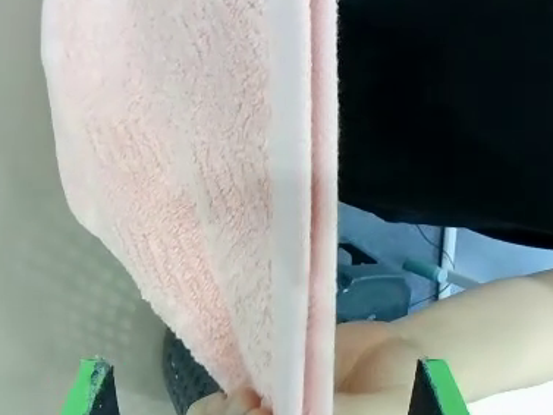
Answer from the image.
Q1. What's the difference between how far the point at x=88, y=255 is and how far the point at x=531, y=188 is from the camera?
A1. Approximately 8 cm.

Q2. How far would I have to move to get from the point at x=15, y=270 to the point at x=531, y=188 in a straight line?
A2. I'd say 55 cm.

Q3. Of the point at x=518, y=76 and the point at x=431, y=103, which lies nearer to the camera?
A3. The closer one is the point at x=518, y=76.

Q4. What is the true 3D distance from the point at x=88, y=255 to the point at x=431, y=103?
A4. Looks like 42 cm.

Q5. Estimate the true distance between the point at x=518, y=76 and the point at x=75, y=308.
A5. ~54 cm

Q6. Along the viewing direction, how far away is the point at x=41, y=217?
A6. About 54 cm.

